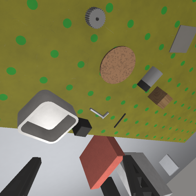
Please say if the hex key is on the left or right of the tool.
Right!
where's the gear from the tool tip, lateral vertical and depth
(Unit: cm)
Shift 0.9 centimeters to the right, 12.9 centimeters up and 18.1 centimeters forward.
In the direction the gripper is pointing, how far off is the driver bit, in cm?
32.0 centimeters.
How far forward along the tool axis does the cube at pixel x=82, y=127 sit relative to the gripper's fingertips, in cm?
The cube at pixel x=82, y=127 is 23.0 centimeters ahead.
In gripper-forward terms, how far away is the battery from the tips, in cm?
Approximately 27.2 centimeters.
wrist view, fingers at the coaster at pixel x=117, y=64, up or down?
That's a move up.
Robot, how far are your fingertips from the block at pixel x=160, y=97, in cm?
The block at pixel x=160, y=97 is 36.9 centimeters away.
